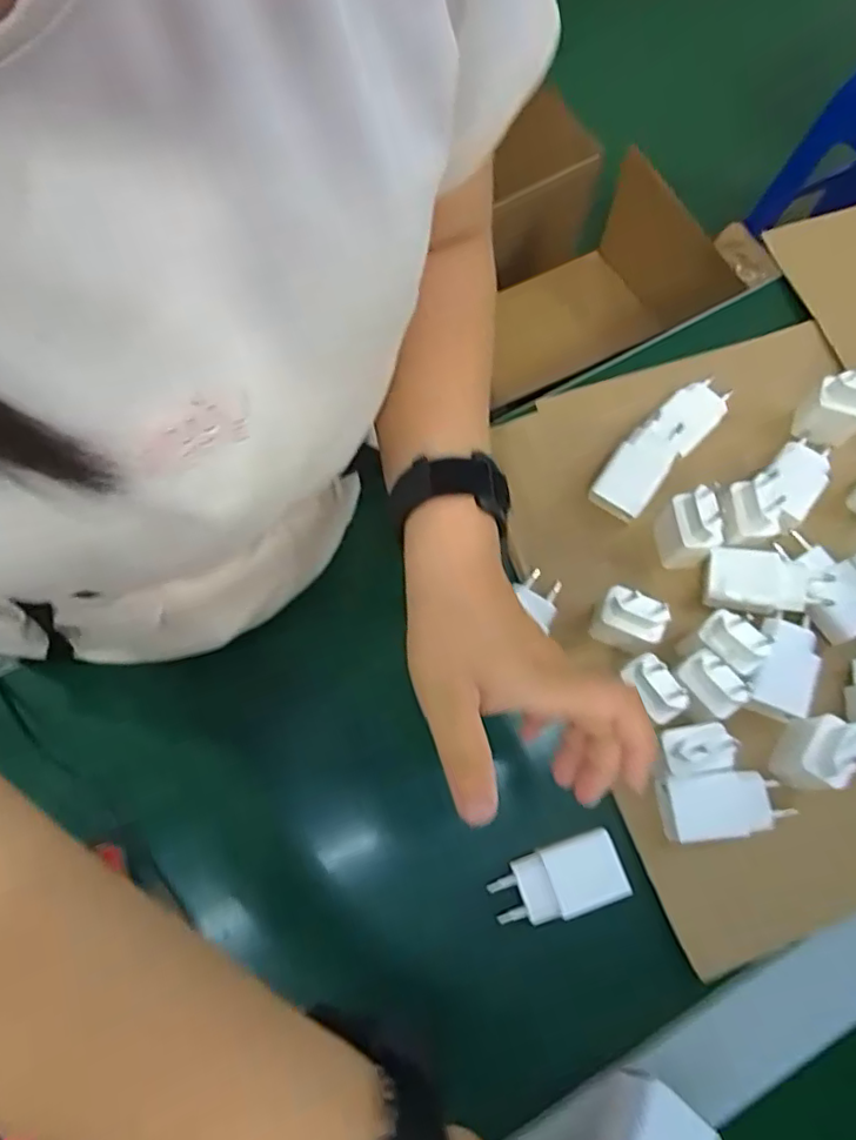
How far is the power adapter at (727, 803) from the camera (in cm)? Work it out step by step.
Edges: (663, 824), (797, 812)
Physical span ≈ 8.5 cm
Span in pixels = √((797 - 663)² + (824 - 812)²) = 135 px
Focal length ≈ 670 px
Distance = focal length · physical span / span in pixels = 670 · 8.5 / 135 = 42.2 cm
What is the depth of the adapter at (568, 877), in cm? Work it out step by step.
Edges: (497, 917), (624, 868)
Physical span ≈ 8.4 cm
Span in pixels = √((624 - 497)² + (917 - 868)²) = 136 px
Distance = focal length · physical span / span in pixels = 670 · 8.4 / 136 = 41.4 cm
